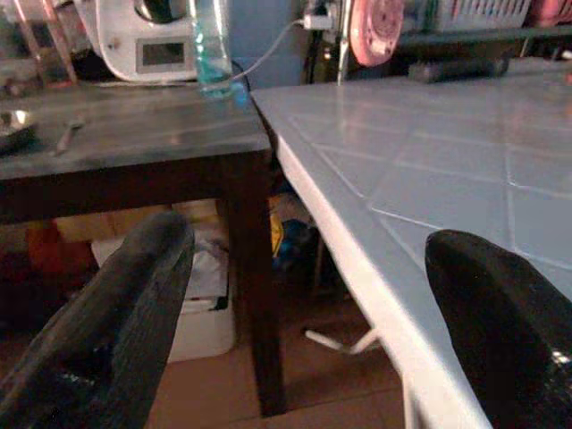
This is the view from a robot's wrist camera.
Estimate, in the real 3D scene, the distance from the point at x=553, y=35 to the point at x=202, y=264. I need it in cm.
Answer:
roughly 100.2 centimetres
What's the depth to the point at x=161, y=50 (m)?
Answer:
roughly 0.778 metres
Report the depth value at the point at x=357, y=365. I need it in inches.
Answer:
roughly 38.0 inches
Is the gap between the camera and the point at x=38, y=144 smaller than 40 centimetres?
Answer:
no
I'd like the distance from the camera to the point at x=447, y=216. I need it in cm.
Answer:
roughly 27.8 centimetres
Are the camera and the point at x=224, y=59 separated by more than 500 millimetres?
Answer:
yes
